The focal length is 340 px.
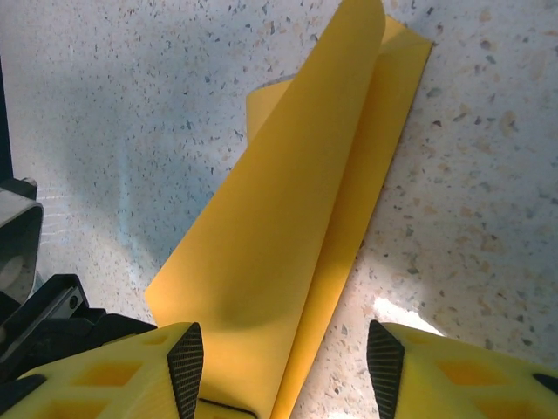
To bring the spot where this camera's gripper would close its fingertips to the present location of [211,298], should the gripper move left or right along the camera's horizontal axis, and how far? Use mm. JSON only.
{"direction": "left", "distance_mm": 21}

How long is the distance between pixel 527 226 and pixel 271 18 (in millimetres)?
109

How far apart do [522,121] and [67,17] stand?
1.116ft

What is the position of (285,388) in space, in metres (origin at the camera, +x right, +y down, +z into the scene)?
(0.002, 0.066, 0.128)

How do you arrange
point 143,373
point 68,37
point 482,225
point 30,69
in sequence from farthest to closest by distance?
point 30,69, point 68,37, point 482,225, point 143,373

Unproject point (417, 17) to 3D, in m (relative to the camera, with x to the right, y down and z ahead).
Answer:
(0.037, -0.053, 0.091)

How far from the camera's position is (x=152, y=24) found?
0.188 m

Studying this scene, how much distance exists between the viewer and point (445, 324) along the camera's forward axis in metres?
0.097

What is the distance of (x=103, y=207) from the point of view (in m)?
0.278

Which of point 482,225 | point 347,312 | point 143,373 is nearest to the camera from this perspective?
point 143,373

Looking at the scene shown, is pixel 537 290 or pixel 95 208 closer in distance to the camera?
pixel 537 290

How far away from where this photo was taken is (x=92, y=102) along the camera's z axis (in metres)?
0.266

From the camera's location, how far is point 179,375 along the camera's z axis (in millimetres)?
76

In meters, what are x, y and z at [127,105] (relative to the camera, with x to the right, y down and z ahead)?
(-0.100, -0.070, 0.222)

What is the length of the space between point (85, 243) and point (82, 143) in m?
0.095

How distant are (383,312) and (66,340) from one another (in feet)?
0.373

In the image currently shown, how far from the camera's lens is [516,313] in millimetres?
84

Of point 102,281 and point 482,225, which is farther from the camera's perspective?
point 102,281

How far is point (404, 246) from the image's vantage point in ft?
0.335

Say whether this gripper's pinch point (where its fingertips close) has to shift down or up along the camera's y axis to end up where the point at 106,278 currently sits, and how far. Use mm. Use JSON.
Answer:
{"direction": "down", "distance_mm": 21}

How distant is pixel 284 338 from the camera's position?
4.36 inches

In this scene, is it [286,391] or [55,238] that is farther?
[55,238]

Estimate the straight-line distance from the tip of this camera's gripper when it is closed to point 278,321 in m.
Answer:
0.014

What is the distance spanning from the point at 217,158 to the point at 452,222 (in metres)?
0.107

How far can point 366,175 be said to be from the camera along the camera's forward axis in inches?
4.05

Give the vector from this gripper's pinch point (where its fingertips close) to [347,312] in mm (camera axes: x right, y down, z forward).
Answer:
(22, 1, 27)
